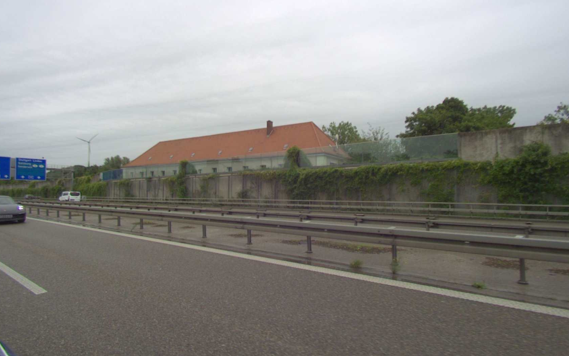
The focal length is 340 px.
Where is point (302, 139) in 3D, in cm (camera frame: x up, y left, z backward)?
(534, -254, -4801)

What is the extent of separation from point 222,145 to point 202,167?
198 inches

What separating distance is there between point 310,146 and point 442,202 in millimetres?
23184

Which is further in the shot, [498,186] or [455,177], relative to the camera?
[455,177]

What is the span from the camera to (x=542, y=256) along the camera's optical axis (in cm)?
483

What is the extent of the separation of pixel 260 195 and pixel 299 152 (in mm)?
6835

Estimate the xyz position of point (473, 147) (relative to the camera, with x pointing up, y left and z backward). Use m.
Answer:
(2.12, -13.57, -24.90)

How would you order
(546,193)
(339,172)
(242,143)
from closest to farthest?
(546,193), (339,172), (242,143)

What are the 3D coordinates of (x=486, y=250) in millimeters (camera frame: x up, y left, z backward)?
(-1074, -3091, -5263)

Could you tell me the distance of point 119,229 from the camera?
41.9ft

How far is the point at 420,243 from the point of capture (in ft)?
19.2

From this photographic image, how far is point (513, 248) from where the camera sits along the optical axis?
5.02m

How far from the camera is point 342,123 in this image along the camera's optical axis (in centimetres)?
7095

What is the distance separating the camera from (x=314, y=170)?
33.0 m

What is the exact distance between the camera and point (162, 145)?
6772 cm

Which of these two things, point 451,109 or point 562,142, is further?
point 451,109

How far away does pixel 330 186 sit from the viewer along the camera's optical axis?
3154 cm

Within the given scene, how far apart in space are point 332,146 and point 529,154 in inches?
1131

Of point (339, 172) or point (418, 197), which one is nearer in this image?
point (418, 197)

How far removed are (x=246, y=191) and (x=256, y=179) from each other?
185 centimetres

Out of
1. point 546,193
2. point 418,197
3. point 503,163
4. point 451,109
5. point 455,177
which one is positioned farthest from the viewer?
point 451,109

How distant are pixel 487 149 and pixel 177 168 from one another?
4675cm

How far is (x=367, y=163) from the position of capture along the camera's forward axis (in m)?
29.9
